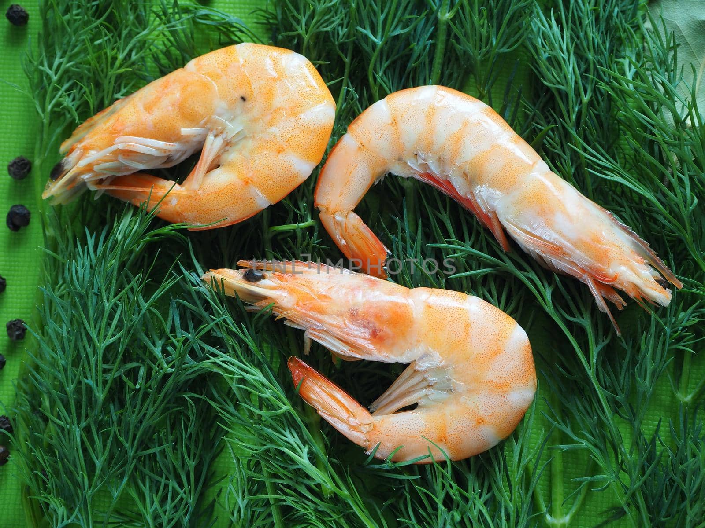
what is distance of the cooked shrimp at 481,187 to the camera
About 17.9 centimetres.
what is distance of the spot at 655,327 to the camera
About 17.9 centimetres.
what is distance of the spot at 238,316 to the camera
About 17.8 centimetres.
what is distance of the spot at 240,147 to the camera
About 17.8 centimetres.
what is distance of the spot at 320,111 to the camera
About 17.7 centimetres.
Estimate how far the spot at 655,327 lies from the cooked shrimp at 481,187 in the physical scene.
Roughly 4.6 centimetres.
